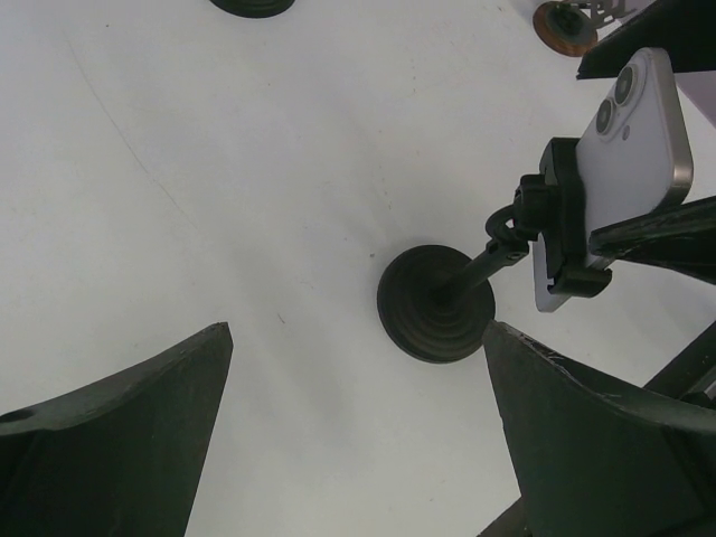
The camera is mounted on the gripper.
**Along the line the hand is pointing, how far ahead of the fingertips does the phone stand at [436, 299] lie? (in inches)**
About 6 in, forward only.

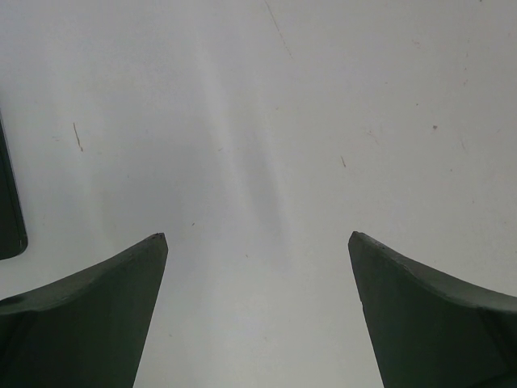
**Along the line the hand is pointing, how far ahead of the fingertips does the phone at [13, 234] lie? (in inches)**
About 2 in, forward only.

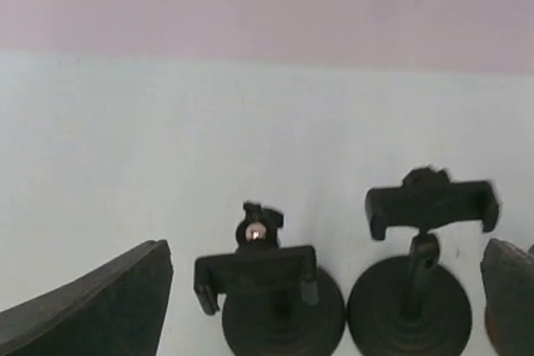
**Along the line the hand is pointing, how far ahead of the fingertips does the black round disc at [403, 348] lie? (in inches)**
About 4 in, forward only.

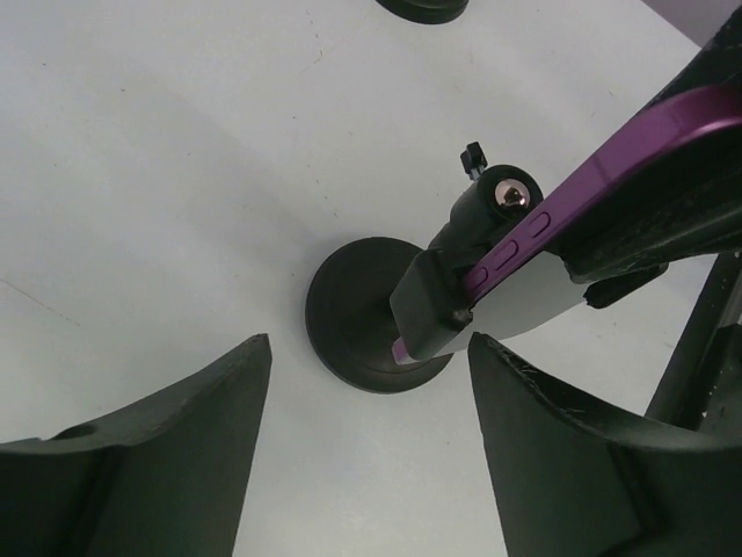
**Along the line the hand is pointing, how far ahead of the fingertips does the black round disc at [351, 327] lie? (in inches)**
About 4 in, forward only.

